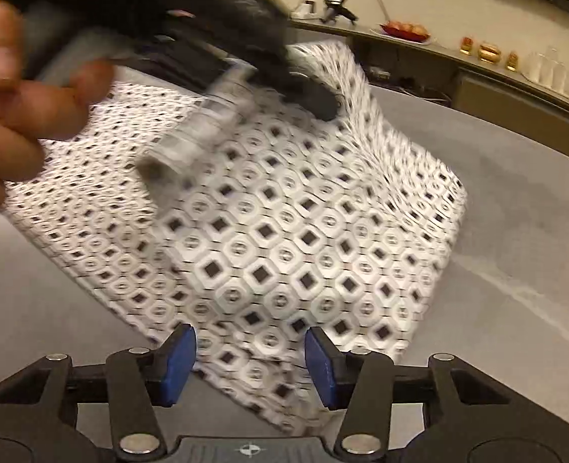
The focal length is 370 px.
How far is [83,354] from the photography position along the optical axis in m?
0.164

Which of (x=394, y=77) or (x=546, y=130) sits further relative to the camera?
(x=394, y=77)

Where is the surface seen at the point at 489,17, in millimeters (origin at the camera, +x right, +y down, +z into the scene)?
(976, -996, 1366)

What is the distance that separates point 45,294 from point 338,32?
1614 millimetres

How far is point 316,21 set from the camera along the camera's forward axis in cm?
155.5

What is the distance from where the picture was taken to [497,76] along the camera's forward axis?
4.173ft

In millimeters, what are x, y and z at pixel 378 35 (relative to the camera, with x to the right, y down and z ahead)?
(426, -859, 1469)

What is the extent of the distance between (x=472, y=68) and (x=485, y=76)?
0.063 m

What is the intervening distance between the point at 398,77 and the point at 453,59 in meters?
0.320

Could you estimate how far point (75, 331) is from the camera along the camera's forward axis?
173 millimetres

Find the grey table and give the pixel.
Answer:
(557, 220)

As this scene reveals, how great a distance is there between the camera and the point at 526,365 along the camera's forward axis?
17.2cm

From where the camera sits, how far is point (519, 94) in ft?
4.067

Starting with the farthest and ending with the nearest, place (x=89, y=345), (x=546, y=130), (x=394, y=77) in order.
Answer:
(x=394, y=77)
(x=546, y=130)
(x=89, y=345)

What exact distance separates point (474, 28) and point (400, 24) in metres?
0.368

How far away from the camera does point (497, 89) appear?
1265mm

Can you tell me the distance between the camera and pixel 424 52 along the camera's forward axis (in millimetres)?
1408
